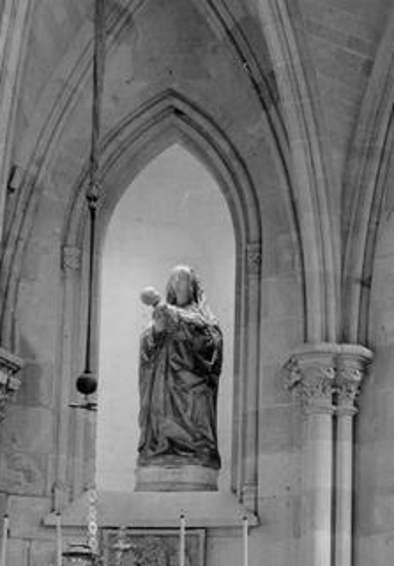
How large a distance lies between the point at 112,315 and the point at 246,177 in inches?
67.1

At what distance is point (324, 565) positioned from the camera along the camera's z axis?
1376 cm

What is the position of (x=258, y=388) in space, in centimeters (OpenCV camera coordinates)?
(52, 88, 1491)

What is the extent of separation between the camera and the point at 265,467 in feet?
47.9

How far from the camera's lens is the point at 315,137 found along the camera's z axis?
47.4 feet

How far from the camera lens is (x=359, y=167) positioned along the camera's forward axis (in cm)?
1454

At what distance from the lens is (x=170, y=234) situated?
1597 centimetres

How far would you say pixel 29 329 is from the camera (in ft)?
50.1

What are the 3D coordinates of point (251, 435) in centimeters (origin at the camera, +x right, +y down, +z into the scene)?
(46, 127, 1478)

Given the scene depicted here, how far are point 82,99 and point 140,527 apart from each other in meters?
3.78

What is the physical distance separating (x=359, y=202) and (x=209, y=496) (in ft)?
8.95

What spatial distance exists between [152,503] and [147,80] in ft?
12.4

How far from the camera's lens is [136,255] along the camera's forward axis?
15880mm

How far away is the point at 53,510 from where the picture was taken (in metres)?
14.8

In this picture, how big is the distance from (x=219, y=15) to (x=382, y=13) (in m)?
1.78

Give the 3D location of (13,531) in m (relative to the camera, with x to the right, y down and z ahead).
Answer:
(-1.54, 2.07, 14.80)

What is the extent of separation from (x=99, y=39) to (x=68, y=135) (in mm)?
2962

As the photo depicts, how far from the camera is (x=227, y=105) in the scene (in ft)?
51.4
